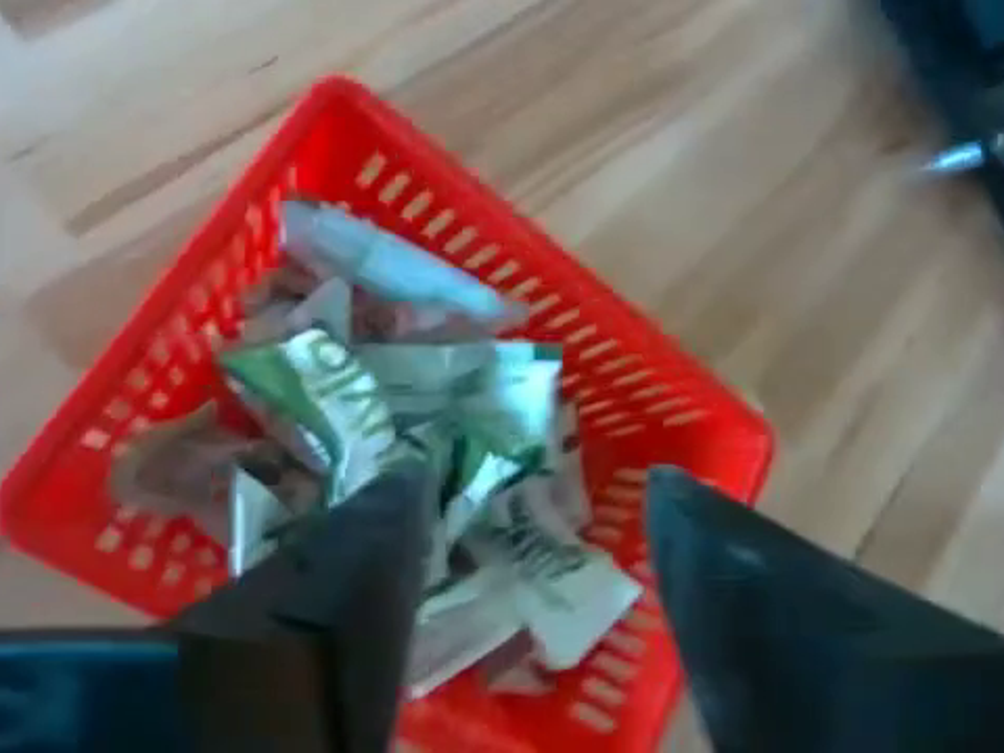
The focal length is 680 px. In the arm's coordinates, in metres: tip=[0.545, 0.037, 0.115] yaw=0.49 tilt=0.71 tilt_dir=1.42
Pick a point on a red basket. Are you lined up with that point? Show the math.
Red basket: at (346, 155)
Going straight down, the gripper lands at: (359, 510)
Gap right in the picture ~ -0.022 m
Gap up in the picture ~ 0.084 m
Picture right, in the arm's axes = (cos(yaw), sin(yaw)) = (cos(0.49), sin(0.49)) = (0.882, 0.471)
Picture up, in the arm's axes = (-sin(yaw), cos(yaw)) = (-0.471, 0.882)
Move = gap right * picture right + gap up * picture up = -0.022 * (0.882, 0.471) + 0.084 * (-0.471, 0.882) = (-0.059, 0.064) m
New position = tip + move = (0.545, 0.037) + (-0.059, 0.064) = (0.486, 0.101) m
Length of the move = sqrt((-0.059)**2 + 0.064**2) = 0.087 m
Lined up (within 0.02 m)? 0.087 >= 0.02, so no
